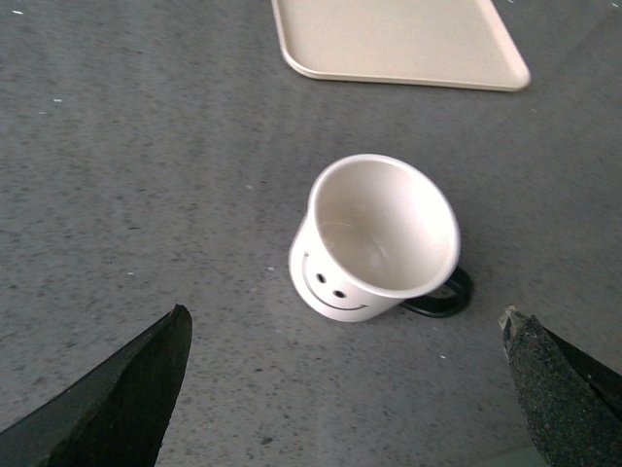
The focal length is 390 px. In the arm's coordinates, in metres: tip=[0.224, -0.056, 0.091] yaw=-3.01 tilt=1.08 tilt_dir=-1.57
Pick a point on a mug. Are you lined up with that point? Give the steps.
Mug: at (376, 243)
Where the gripper would land if lowered vertically: (252, 408)
Gap right in the image: about 0.088 m
Gap up in the image: about 0.127 m
Image right, in the arm's axes = (cos(yaw), sin(yaw)) = (cos(-3.01), sin(-3.01)) = (-0.991, -0.131)
Image up, in the arm's axes = (-sin(yaw), cos(yaw)) = (0.131, -0.991)
Move = gap right * image right + gap up * image up = 0.088 * (-0.991, -0.131) + 0.127 * (0.131, -0.991) = (-0.071, -0.137) m
Goal = tip + move = (0.224, -0.056) + (-0.071, -0.137) = (0.153, -0.193) m
Length of the move = sqrt((-0.071)^2 + (-0.137)^2) = 0.154 m
Lined up (within 0.02 m)? 0.154 >= 0.02, so no
